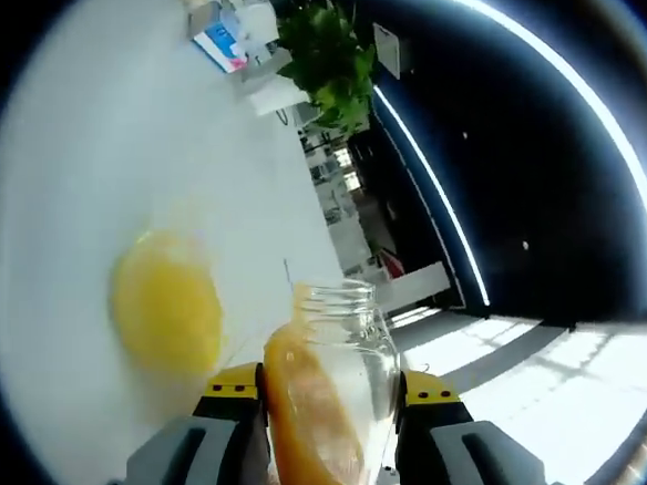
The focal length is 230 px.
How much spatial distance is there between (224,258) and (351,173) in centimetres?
529.8

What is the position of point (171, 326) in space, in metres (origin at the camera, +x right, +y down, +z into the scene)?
(-0.097, 0.051, 0.119)

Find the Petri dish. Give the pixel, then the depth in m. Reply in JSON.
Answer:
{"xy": [165, 302], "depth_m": 0.122}

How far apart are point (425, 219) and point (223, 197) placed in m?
5.321

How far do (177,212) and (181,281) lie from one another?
0.058 m

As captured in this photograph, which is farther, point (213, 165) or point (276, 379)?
point (213, 165)

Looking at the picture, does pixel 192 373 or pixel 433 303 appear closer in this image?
pixel 192 373

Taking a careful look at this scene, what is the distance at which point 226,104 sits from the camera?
324mm

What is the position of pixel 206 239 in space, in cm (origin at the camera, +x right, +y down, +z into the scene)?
(-10.5, -0.3, 19.3)

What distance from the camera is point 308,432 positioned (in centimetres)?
7.1

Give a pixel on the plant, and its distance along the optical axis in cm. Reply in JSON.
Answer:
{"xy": [329, 54], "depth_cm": 36.4}

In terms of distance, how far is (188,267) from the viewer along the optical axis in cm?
15.8

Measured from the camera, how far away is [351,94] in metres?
0.416

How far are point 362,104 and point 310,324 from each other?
51.1cm

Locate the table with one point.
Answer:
[106,147]

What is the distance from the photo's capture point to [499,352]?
176.6 centimetres

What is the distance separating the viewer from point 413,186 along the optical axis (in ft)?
16.441

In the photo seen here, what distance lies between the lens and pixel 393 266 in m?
5.045

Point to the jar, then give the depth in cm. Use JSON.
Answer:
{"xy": [329, 413], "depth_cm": 7.3}

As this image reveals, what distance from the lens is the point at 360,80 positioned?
0.394 metres

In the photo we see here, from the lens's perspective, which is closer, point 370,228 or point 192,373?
point 192,373
